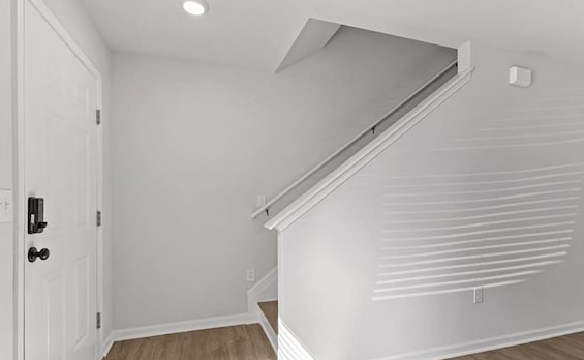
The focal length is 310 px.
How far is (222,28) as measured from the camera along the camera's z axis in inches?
87.1

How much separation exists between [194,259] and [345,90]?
2.11 metres

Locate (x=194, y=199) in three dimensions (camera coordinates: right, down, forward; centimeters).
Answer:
(-84, 17, 269)

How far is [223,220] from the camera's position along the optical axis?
2766 millimetres

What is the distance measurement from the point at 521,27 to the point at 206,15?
81.9 inches

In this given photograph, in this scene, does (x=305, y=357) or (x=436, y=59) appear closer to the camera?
(x=305, y=357)

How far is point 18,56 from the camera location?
1230 mm

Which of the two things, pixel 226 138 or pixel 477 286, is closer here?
pixel 477 286

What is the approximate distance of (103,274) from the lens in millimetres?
2252

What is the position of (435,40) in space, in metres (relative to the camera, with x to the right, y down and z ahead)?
(1.06, -1.03, 2.33)

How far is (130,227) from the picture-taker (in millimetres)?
2535

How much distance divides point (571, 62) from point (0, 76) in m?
3.78

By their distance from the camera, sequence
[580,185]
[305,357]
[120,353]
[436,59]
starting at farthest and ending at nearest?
[436,59]
[580,185]
[120,353]
[305,357]

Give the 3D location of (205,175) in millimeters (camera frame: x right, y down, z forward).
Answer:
(-756, -39, 2726)

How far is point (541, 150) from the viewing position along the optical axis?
8.39ft

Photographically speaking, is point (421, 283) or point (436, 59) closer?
point (421, 283)

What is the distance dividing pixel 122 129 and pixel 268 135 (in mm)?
1203

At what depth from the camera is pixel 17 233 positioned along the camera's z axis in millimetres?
1211

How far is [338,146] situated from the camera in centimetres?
310

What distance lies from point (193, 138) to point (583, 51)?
3198 millimetres

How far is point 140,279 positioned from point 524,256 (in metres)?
3.09

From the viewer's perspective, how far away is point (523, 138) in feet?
8.22

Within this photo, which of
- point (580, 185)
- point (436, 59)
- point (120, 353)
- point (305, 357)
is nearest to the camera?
point (305, 357)
